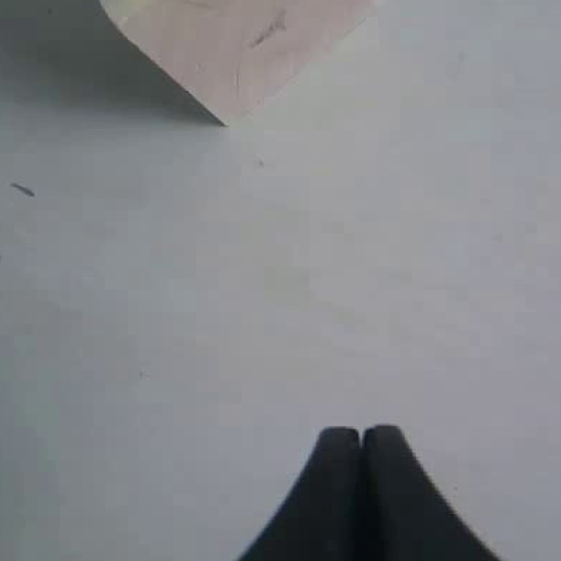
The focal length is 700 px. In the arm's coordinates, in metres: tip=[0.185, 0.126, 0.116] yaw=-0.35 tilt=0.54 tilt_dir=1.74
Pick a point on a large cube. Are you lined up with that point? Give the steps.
Large cube: at (243, 30)
Spot straight below the gripper: (458, 421)
Offset right in the image ~ -0.073 m
Offset up in the image ~ 0.137 m
Image right, in the arm's axes = (cos(yaw), sin(yaw)) = (cos(-0.35), sin(-0.35)) = (0.939, -0.343)
Image up, in the arm's axes = (-sin(yaw), cos(yaw)) = (0.343, 0.939)
Move = offset right * image right + offset up * image up = -0.073 * (0.939, -0.343) + 0.137 * (0.343, 0.939) = (-0.022, 0.154) m
Goal = tip + move = (0.185, 0.126) + (-0.022, 0.154) = (0.163, 0.280) m
Length of the move = sqrt((-0.022)**2 + 0.154**2) = 0.156 m
Lined up (within 0.02 m)? 0.156 >= 0.02, so no
